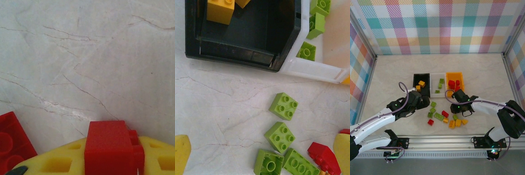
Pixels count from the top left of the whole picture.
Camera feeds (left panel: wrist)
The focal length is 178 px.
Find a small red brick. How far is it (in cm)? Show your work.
Position in the image: (109, 151)
Opposite edges: (84, 153), (143, 153)
Size in pixels = 143 − 84 = 59 px
Real size ≈ 2.3 cm
Depth = focal length × real size / size in pixels = 178 × 2.3 / 59 = 6.9 cm
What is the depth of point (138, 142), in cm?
8.2
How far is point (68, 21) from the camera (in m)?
0.101
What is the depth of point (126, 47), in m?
0.095
